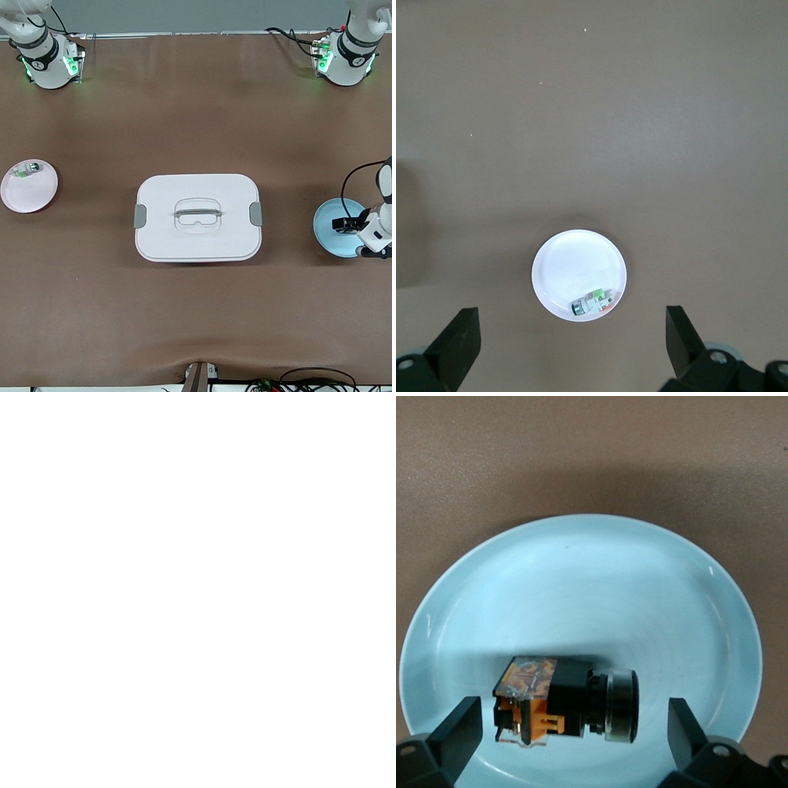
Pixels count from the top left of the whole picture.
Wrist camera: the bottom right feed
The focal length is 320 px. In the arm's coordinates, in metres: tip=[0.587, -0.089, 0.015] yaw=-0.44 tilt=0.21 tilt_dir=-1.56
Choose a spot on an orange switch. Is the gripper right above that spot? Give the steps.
Orange switch: pixel (564, 700)
Where the gripper would land: (574, 715)
Offset right in the picture ≈ -0.005 m
Offset up in the picture ≈ 0.018 m
Picture right, in the arm's axes = (cos(yaw), sin(yaw)) = (cos(-0.44), sin(-0.44)) = (0.905, -0.426)
Picture up, in the arm's axes = (-sin(yaw), cos(yaw)) = (0.426, 0.905)
Move = offset right * picture right + offset up * picture up = -0.005 * (0.905, -0.426) + 0.018 * (0.426, 0.905) = (0.003, 0.018) m
Target = tip + move = (0.587, -0.089) + (0.003, 0.018) = (0.590, -0.071) m
Distance to move = sqrt(0.003^2 + 0.018^2) = 0.018 m
Lined up (within 0.02 m)? 0.018 < 0.02, so yes
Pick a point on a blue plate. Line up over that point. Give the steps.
Blue plate: pixel (575, 583)
Where the gripper would land: (574, 715)
Offset right in the picture ≈ 0.003 m
Offset up in the picture ≈ 0.066 m
Picture right, in the arm's axes = (cos(yaw), sin(yaw)) = (cos(-0.44), sin(-0.44)) = (0.905, -0.426)
Picture up, in the arm's axes = (-sin(yaw), cos(yaw)) = (0.426, 0.905)
Move = offset right * picture right + offset up * picture up = 0.003 * (0.905, -0.426) + 0.066 * (0.426, 0.905) = (0.031, 0.058) m
Target = tip + move = (0.587, -0.089) + (0.031, 0.058) = (0.618, -0.031) m
Distance to move = sqrt(0.031^2 + 0.058^2) = 0.066 m
Lined up before the move (within 0.02 m)? 0.066 >= 0.02, so no
